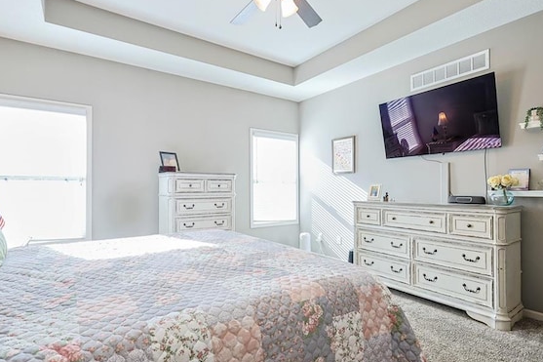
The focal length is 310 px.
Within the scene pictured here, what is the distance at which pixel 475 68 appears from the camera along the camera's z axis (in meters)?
3.07

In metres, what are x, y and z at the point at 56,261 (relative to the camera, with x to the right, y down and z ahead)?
(-1.15, 0.43, 1.64)

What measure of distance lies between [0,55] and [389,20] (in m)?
3.97

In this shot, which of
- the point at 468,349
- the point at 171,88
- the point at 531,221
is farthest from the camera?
the point at 171,88

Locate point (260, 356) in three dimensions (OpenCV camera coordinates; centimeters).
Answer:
(-4, 58, 100)

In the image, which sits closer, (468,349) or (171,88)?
(468,349)

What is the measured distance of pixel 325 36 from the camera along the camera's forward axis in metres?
3.64

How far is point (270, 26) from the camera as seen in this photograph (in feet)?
11.2

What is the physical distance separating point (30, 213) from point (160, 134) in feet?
5.36

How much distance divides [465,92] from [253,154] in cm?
289

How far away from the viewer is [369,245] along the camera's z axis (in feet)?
11.3

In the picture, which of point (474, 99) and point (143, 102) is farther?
point (143, 102)

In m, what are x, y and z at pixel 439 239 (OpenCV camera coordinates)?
(1.56, 0.54, 2.83)

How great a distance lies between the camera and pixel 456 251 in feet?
8.86

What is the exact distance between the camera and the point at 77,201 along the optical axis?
349 centimetres

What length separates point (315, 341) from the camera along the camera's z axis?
3.70ft

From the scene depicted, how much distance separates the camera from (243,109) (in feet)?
15.5

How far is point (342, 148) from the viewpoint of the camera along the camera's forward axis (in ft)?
14.7

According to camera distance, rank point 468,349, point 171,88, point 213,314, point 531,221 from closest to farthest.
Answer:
point 213,314, point 468,349, point 531,221, point 171,88

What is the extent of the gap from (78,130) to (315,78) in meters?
3.01

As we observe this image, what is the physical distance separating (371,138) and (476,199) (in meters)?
1.59

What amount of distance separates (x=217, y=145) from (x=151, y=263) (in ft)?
9.94

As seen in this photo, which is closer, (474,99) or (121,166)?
(474,99)
